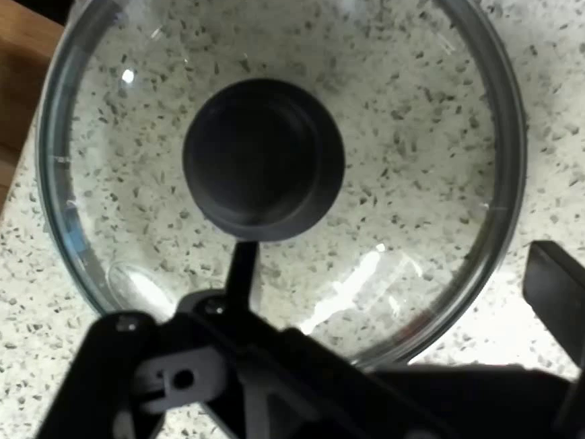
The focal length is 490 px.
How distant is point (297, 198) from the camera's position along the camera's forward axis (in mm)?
153

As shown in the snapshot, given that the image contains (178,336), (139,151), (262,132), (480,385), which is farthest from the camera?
(139,151)

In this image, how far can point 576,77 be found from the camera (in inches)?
7.44

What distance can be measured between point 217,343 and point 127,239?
0.411 ft

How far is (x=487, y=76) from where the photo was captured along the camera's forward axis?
191mm

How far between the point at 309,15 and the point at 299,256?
0.323ft

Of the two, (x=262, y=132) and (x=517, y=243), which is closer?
(x=262, y=132)

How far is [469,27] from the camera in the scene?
190mm

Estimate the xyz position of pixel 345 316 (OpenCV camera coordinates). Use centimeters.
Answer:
(2.2, 4.1, 20.8)

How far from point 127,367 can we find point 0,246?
16.3 cm

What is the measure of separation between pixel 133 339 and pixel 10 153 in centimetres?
121.0

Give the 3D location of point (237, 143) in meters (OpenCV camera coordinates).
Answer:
(-0.017, -0.023, 0.151)

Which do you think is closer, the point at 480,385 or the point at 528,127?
the point at 480,385

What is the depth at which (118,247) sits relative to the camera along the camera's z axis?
216mm

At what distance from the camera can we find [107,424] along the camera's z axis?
3.22 inches

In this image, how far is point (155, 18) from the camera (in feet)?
0.671

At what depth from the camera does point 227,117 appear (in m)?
0.151

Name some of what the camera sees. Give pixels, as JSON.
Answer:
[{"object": "round glass lid", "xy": [389, 145]}]
